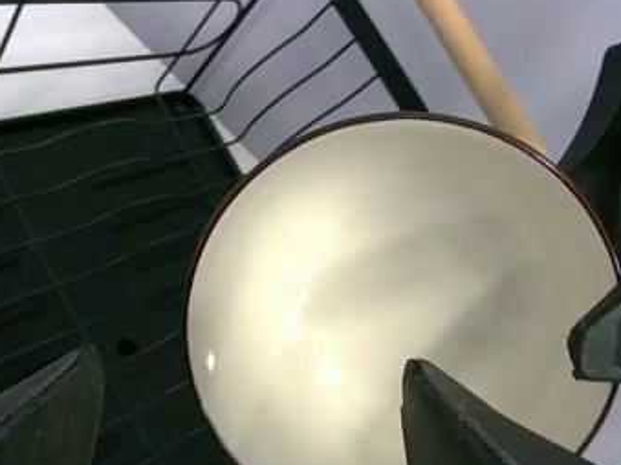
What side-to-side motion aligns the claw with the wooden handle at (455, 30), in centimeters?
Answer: right by 10.0 cm
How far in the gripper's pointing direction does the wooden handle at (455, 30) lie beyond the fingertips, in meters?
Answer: 0.285 m
